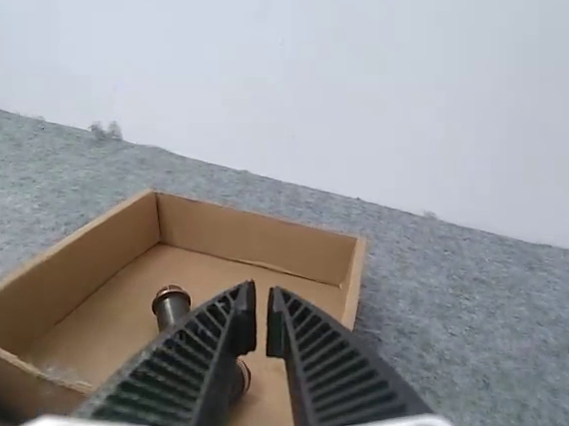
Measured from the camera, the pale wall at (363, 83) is 407 millimeters away.
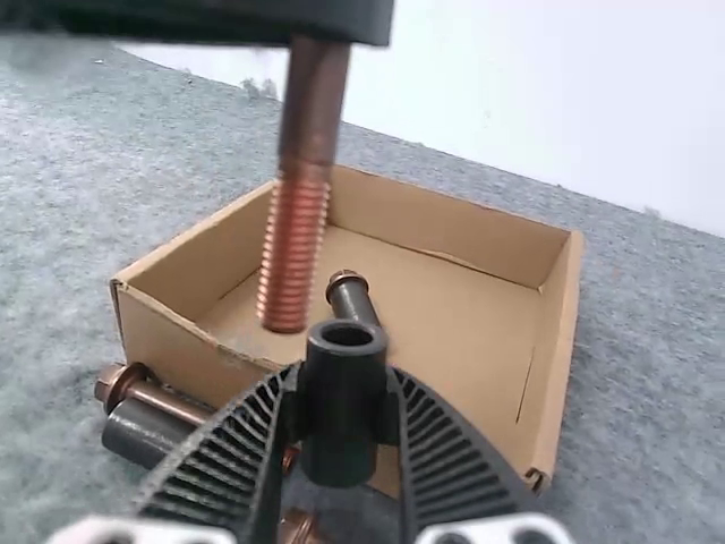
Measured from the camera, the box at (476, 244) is 280 millimeters away.
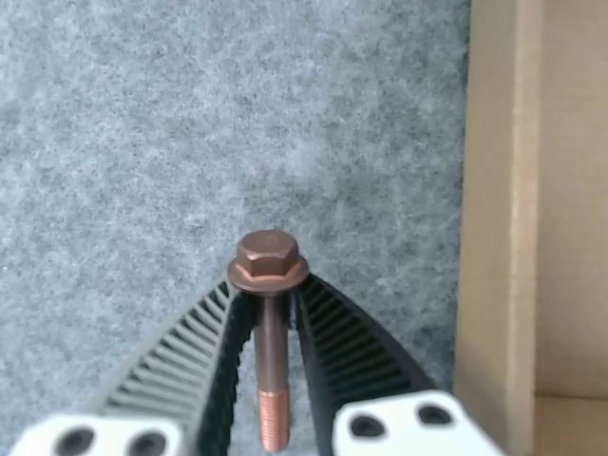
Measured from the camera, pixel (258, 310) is 114 millimeters away.
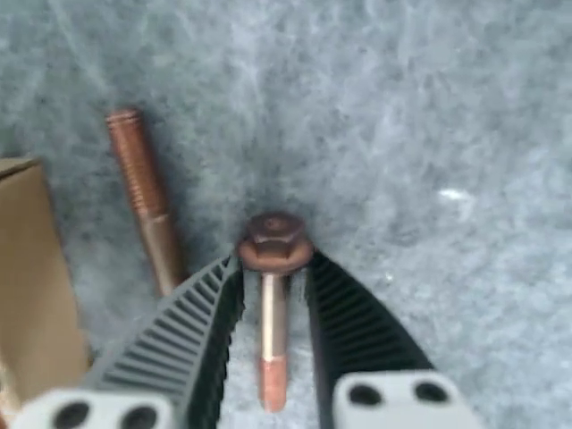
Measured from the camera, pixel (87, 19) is 99 millimeters away.
